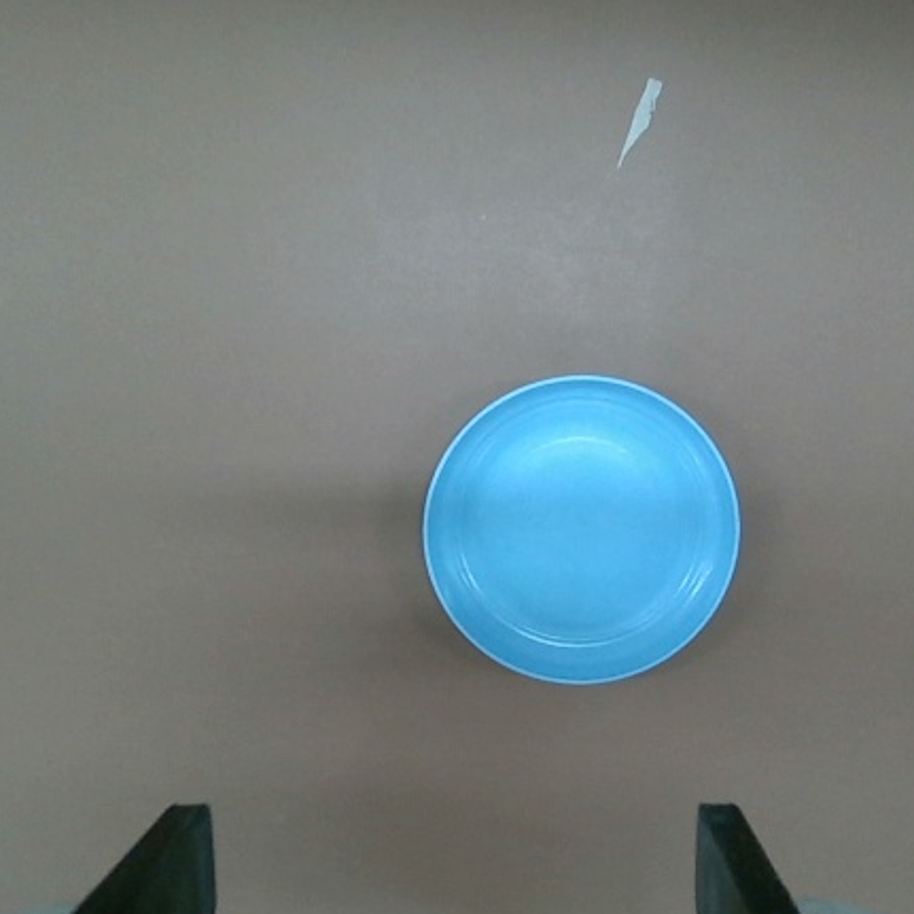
the blue plate at (x=579, y=518) lateral displacement relative to the gripper (inches): right by 2.2
remaining stroke from the gripper tips to the blue plate at (x=579, y=518) (inches): 14.5
